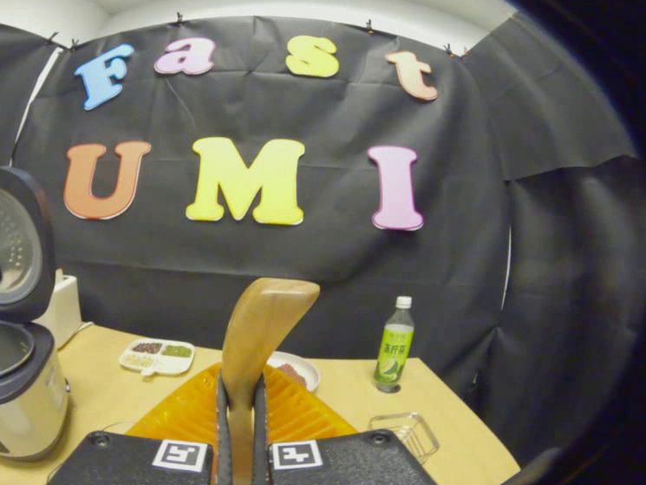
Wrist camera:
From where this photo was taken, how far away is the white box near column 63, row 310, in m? 0.407
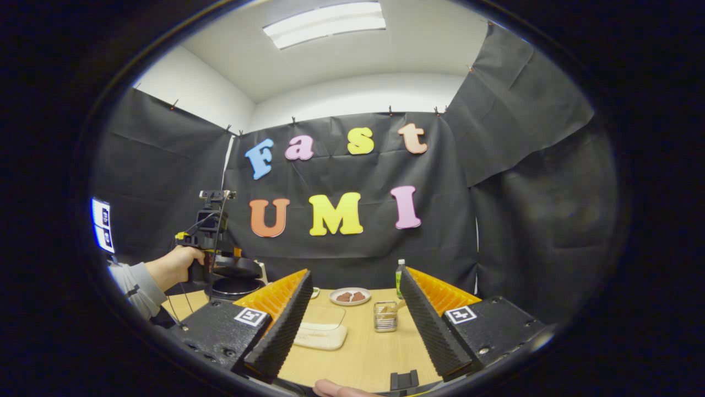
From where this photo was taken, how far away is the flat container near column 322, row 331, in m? 0.412
